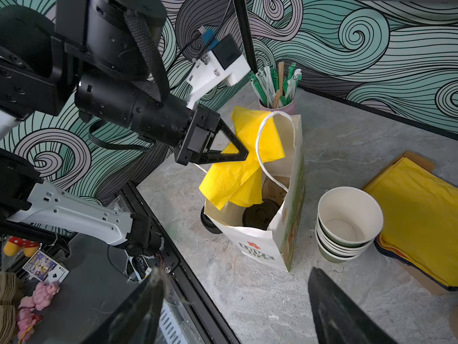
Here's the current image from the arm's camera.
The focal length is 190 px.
Exercise: find the lateral displacement from the fingertips to the yellow sheet located at (235, 181). Use centimetres.
right: 0.3 cm
Tool tip moves 10 cm along its heading. Still short of the yellow sheet located at (235, 181) afterwards? Write 1 for yes and 0 for no.
1
